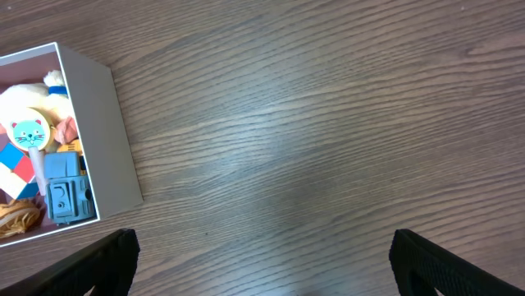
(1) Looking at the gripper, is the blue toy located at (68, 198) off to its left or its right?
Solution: Pretty sure it's left.
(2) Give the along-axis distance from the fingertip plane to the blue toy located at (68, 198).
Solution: About 16.9 centimeters along the axis.
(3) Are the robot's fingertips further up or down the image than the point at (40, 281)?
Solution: The robot's fingertips are further up in the image.
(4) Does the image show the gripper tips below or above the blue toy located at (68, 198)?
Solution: In the image, the gripper tips are below the blue toy located at (68, 198).
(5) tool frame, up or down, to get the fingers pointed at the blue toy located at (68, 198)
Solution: The gripper should go down.
